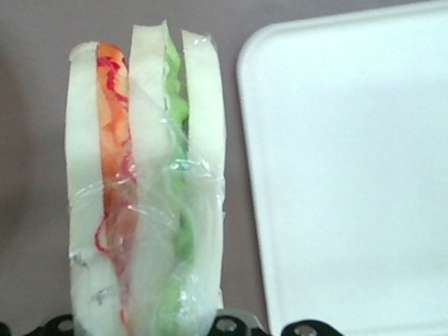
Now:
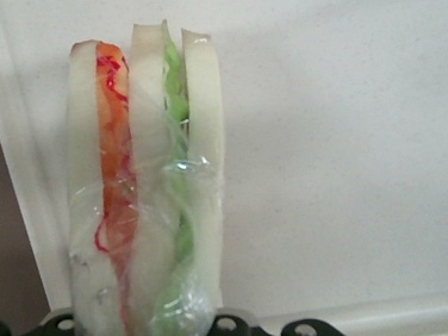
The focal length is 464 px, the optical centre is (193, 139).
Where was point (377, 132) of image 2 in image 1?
out of view
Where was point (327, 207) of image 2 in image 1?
[445, 260]
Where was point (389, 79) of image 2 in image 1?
out of view
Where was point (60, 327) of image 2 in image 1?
on the gripper
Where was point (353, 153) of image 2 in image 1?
out of view
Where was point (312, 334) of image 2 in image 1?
on the gripper
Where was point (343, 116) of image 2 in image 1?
out of view
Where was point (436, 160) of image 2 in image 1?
out of view
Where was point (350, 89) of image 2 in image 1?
out of view
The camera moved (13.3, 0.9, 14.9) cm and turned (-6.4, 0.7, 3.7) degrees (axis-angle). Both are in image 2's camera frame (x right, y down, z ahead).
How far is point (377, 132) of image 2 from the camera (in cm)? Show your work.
In image 1: out of view, so can't triangulate
Depth ≈ 20.8 cm
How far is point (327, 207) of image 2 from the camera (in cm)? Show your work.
In image 1: (445, 260)
Lens distortion: small
Corrected for the turn = (445, 260) rotated by (6.4, -0.7, -3.7) degrees = (438, 190)
Disparity in x = 438 - 327 = 111 px
Pixels from centre = 438 - 193 = 245 px
Depth = (focal length * move right - pixels from centre * move ahead) / disparity = (464 * 13.3 - 245 * 14.9) / 111 = (6171.2 - 3650.5) / 111 = 2520.7 / 111 = 22.7 cm
